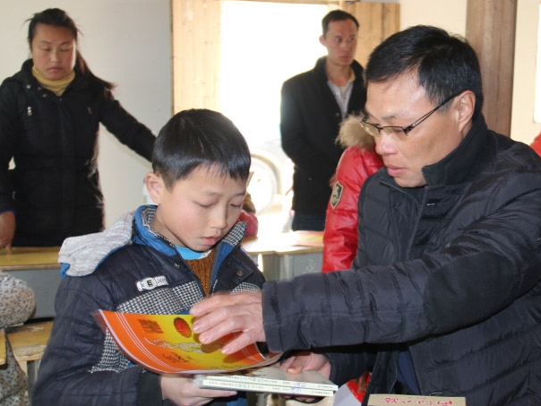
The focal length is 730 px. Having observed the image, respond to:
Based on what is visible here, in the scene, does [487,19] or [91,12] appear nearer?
[487,19]

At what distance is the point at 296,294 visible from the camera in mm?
1195

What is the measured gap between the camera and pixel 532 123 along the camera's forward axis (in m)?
8.63

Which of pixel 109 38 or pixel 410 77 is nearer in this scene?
pixel 410 77

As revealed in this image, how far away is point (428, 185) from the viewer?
1487mm

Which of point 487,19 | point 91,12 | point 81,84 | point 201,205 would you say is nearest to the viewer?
point 201,205

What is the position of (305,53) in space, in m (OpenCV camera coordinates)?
(0.38, -1.61, 7.92)

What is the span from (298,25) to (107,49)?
6.96 feet

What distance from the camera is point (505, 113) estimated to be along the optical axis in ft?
10.6

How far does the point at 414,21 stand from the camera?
25.6 feet

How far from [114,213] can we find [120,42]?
1.56 metres

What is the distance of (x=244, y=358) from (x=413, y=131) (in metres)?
0.59

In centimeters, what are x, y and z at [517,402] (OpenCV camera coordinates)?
(47, 38, 136)

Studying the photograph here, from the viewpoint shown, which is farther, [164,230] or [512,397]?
[164,230]

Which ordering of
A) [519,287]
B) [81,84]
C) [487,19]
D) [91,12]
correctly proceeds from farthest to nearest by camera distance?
[91,12] > [81,84] > [487,19] > [519,287]

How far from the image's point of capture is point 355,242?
286 cm

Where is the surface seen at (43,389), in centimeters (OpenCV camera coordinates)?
(-46, 38, 153)

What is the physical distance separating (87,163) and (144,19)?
3.05 m

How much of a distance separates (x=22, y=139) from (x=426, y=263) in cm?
329

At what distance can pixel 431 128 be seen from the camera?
1.50 m

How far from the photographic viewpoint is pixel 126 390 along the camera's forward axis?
1.46 m

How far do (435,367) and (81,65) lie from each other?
130 inches

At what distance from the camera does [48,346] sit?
1.54m
